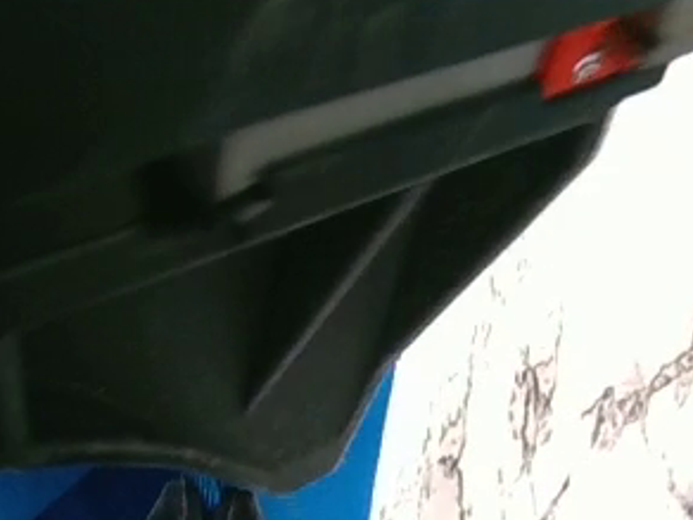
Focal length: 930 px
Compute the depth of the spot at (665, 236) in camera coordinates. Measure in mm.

265 millimeters

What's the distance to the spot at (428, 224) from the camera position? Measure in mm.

110 millimeters

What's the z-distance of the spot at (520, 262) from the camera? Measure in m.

0.237 meters

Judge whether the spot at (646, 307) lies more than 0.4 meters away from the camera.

no

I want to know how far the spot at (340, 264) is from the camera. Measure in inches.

3.6 inches

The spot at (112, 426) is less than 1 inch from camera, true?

no

